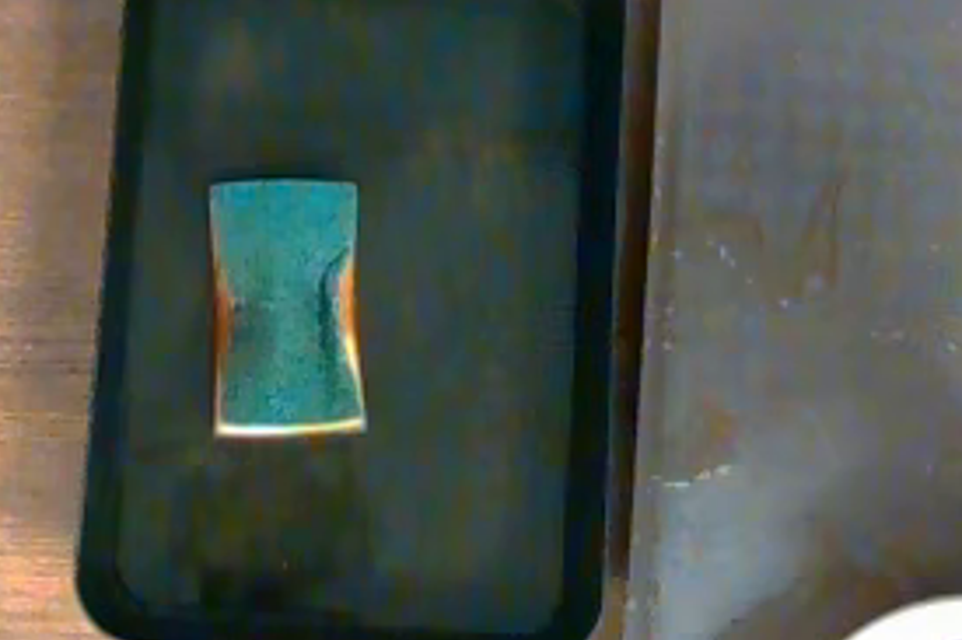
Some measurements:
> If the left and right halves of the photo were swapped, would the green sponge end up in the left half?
No
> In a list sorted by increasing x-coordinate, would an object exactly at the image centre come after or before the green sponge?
After
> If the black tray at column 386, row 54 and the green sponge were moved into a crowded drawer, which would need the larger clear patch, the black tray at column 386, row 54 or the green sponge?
The black tray
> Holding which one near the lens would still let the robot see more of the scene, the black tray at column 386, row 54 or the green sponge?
The green sponge
